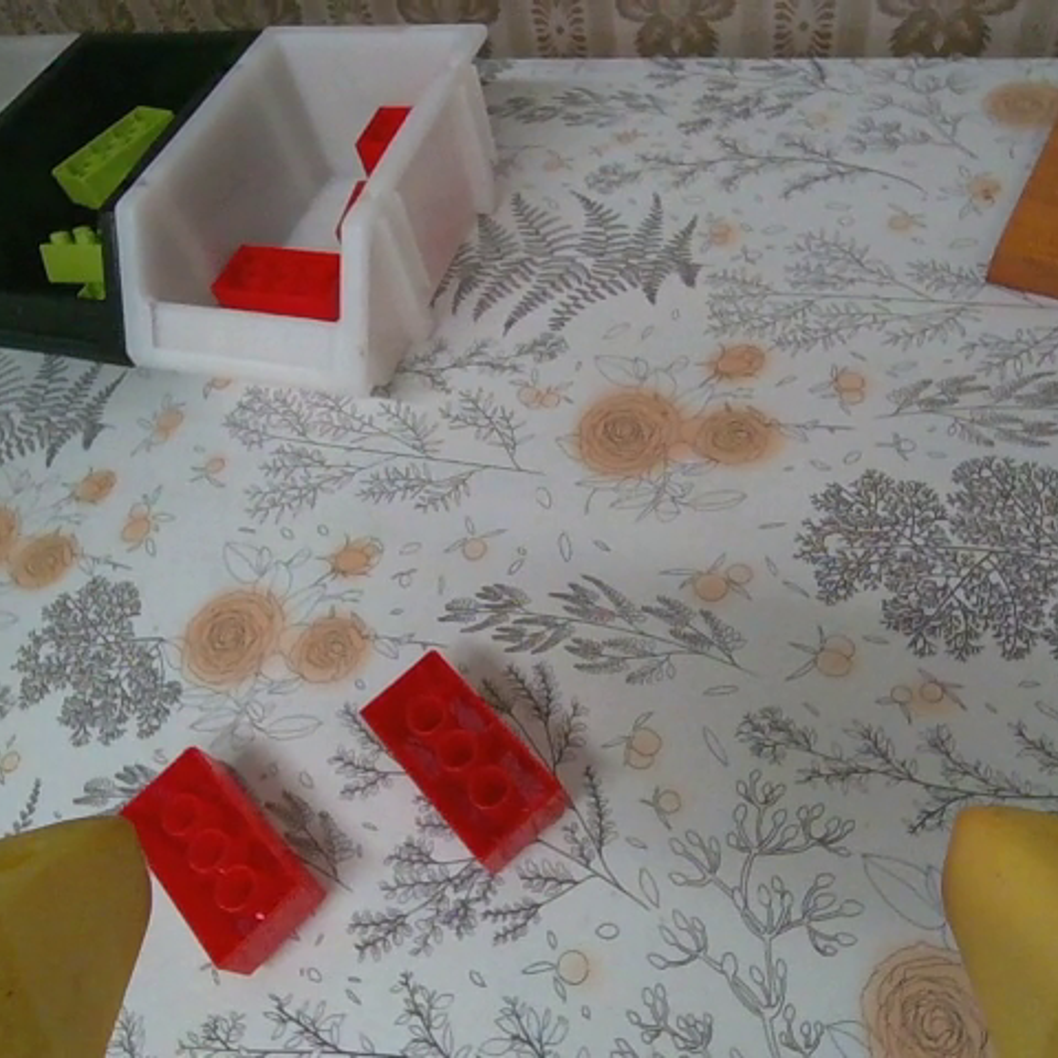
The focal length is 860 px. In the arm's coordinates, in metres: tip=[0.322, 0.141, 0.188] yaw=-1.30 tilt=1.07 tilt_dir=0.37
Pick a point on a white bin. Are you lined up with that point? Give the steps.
White bin: pixel (261, 170)
Going straight down, the gripper lands at: (661, 1025)
Gap right in the picture ≈ -0.157 m
Gap up in the picture ≈ 0.369 m
Picture right, in the arm's axes = (cos(yaw), sin(yaw)) = (cos(-1.30), sin(-1.30)) = (0.267, -0.964)
Picture up, in the arm's axes = (-sin(yaw), cos(yaw)) = (0.964, 0.267)
Move = gap right · picture right + gap up · picture up = -0.157 · (0.267, -0.964) + 0.369 · (0.964, 0.267) = (0.314, 0.250) m
New position = tip + move = (0.322, 0.141) + (0.314, 0.250) = (0.636, 0.391) m
Length of the move = √(0.314² + 0.250²) = 0.401 m
Lined up (within 0.02 m)? 0.401 ≥ 0.02, so no
